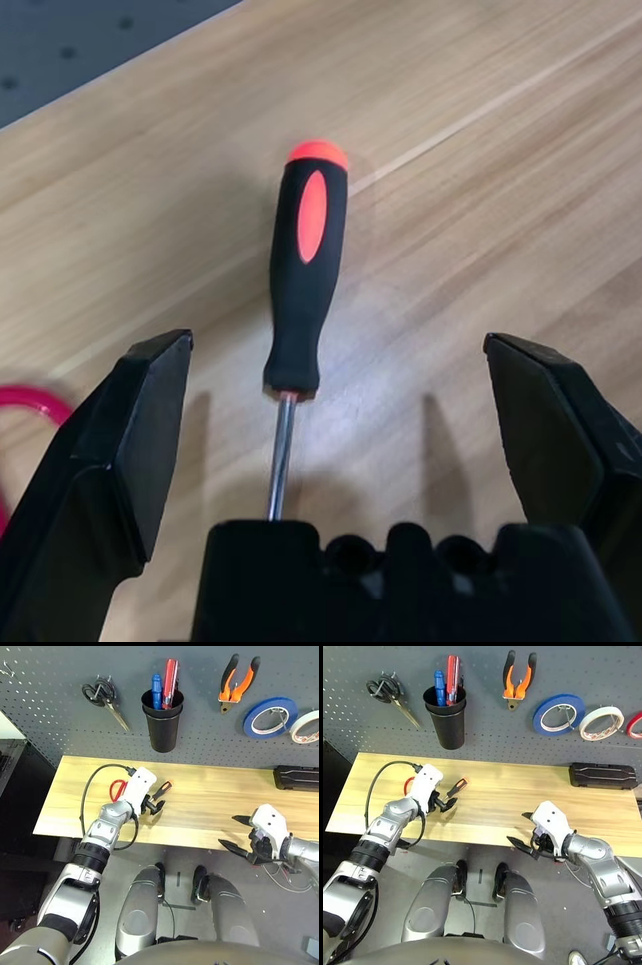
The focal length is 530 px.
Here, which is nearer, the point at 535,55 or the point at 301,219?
the point at 301,219

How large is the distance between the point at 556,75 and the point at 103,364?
0.669 ft

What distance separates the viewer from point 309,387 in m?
0.165

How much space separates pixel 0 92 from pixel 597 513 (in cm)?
22.0

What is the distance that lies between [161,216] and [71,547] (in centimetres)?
14.2

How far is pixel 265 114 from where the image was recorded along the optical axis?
0.674 feet

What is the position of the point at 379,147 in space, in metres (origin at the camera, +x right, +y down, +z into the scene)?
(0.022, -0.066, 0.201)

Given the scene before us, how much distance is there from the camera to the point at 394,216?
194 millimetres

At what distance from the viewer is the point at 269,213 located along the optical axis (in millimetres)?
195

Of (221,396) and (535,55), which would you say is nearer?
(221,396)

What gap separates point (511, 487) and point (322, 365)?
72 mm

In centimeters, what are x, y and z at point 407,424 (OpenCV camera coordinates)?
(2.8, 3.4, 17.4)

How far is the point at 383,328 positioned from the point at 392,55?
4.47 inches

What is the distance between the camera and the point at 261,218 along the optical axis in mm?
194

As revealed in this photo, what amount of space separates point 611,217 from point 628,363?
0.178 ft

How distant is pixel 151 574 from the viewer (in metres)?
0.161

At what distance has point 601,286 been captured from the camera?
0.187m

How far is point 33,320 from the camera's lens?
18.2 cm

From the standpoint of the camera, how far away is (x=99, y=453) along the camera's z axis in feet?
0.262

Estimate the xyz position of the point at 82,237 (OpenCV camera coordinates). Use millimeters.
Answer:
(-88, -31, 191)
